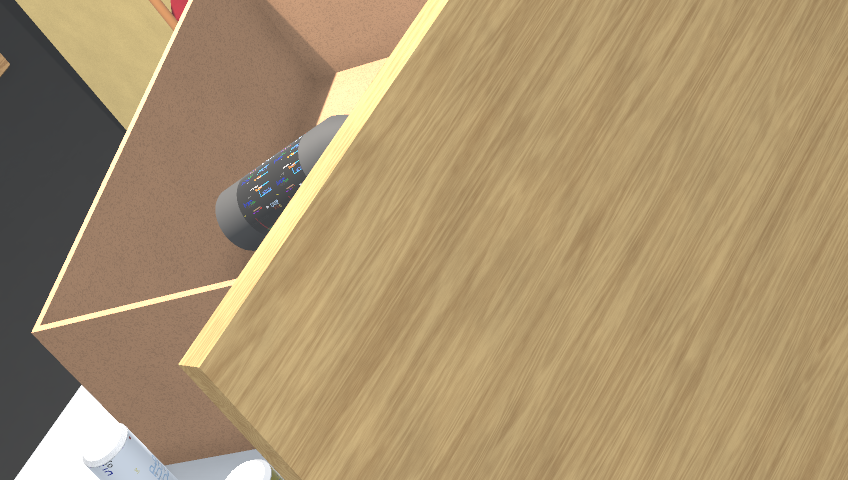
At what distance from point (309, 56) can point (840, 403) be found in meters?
0.950

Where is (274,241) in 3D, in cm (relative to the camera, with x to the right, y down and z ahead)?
(-9.3, 0.1, 122.3)

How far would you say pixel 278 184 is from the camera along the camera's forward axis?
206.8 centimetres

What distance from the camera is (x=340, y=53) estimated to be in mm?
2390

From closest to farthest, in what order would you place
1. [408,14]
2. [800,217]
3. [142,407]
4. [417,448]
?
[417,448], [800,217], [142,407], [408,14]

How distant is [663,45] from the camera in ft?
4.867

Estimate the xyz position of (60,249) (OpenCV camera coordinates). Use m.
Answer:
(-0.758, 0.020, 4.112)

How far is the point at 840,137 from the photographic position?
5.460 ft

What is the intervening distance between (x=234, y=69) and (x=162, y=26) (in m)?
1.264

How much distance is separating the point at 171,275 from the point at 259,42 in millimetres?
362

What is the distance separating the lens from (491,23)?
1.344m

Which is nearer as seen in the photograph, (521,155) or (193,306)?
(521,155)

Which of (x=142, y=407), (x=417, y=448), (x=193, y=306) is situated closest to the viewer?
(x=417, y=448)

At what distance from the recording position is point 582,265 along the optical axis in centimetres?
142.5

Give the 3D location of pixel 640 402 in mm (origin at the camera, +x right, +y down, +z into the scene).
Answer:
(163, 122, 1481)

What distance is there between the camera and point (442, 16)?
1.310 metres

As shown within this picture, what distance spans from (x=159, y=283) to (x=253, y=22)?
0.398m

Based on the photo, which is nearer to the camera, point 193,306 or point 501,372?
point 501,372

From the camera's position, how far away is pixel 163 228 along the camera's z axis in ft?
6.966

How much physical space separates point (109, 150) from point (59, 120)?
286mm

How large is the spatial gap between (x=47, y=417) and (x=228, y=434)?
179.6cm

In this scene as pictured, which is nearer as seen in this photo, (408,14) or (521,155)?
(521,155)

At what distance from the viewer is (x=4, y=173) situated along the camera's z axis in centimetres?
449.0
